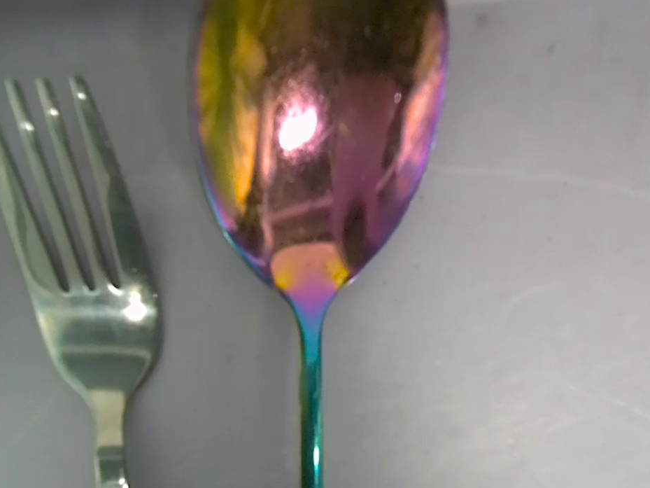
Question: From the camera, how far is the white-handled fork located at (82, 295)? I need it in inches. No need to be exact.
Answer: I'd say 4 inches.

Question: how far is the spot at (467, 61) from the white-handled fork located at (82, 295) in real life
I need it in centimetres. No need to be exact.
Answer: Somewhere around 8 centimetres.

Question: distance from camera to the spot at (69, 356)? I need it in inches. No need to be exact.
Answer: 4 inches or so.

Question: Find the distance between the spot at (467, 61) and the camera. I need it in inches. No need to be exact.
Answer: Depth: 4 inches.

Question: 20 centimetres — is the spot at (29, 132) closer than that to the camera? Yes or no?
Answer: Yes.

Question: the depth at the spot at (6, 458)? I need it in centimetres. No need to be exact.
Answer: Estimated at 9 centimetres.

